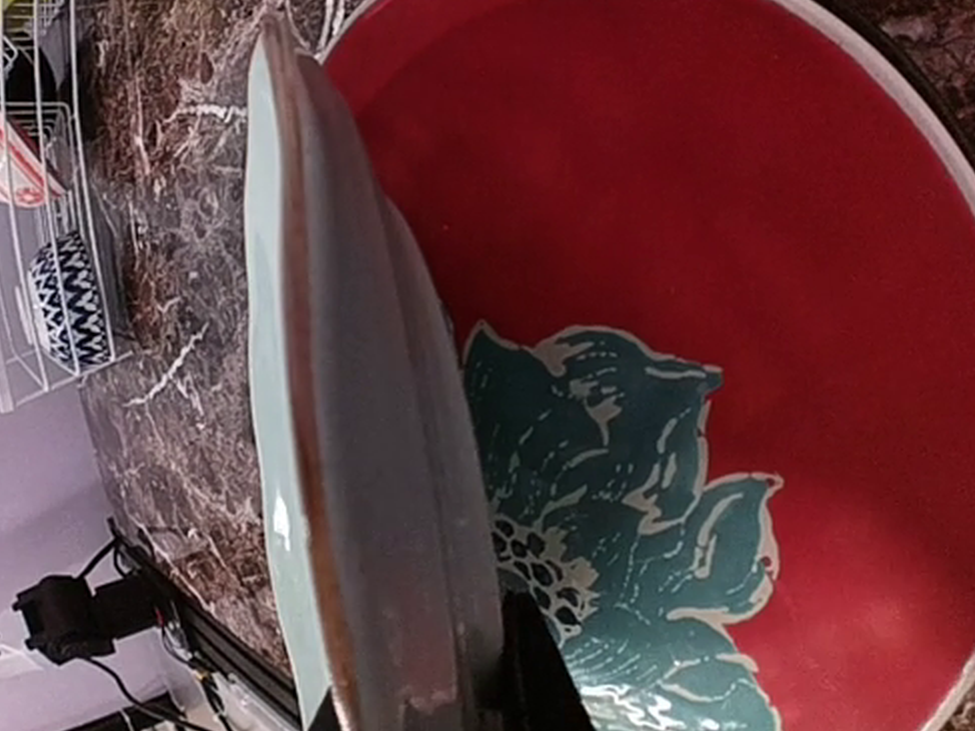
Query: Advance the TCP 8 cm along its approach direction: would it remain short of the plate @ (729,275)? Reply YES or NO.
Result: NO
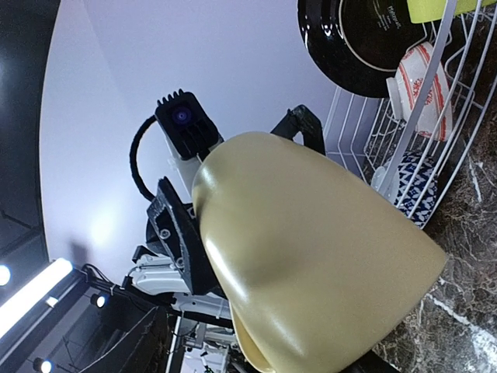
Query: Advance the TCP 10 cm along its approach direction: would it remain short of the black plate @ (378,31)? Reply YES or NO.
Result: YES
